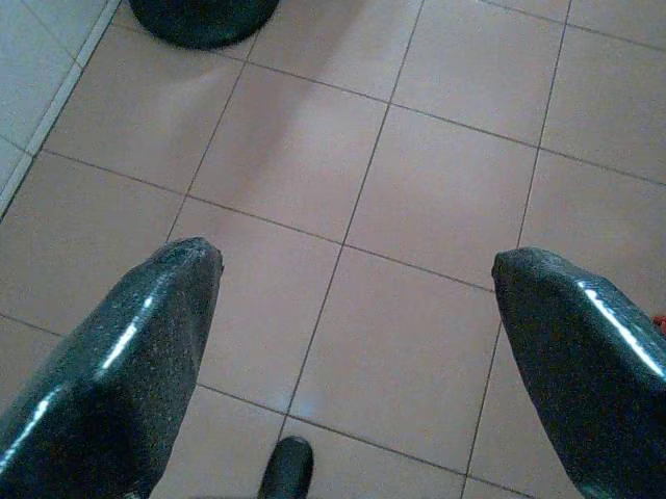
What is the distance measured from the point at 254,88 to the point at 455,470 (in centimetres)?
76.7

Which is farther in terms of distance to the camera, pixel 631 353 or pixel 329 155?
pixel 329 155

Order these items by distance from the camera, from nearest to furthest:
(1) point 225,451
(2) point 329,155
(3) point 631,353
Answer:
(3) point 631,353 → (1) point 225,451 → (2) point 329,155

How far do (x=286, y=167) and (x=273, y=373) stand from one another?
36.9cm

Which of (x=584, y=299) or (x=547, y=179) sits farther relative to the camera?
(x=547, y=179)

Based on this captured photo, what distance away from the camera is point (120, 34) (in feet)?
2.816

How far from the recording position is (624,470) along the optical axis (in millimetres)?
60

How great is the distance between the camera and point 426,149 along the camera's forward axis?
2.646ft

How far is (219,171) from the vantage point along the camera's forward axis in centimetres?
78.8

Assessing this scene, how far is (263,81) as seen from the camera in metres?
0.839

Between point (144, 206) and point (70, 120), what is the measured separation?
236 millimetres

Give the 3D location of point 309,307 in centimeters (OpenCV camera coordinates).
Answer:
(-4.2, 10.8, 72.0)

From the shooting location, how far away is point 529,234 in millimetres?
773

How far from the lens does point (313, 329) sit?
0.710 meters

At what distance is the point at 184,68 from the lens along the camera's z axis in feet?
2.773

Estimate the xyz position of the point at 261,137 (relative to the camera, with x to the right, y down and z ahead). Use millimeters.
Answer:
(-139, -202, 808)

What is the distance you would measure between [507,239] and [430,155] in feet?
0.692

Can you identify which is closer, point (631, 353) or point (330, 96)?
point (631, 353)

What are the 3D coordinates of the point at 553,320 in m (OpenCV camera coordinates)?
(0.038, 0.014, 0.074)

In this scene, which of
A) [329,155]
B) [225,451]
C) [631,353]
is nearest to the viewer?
[631,353]

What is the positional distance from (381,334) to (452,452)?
0.213m

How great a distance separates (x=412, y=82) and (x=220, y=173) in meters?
0.418

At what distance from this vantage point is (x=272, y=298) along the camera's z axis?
0.722 metres
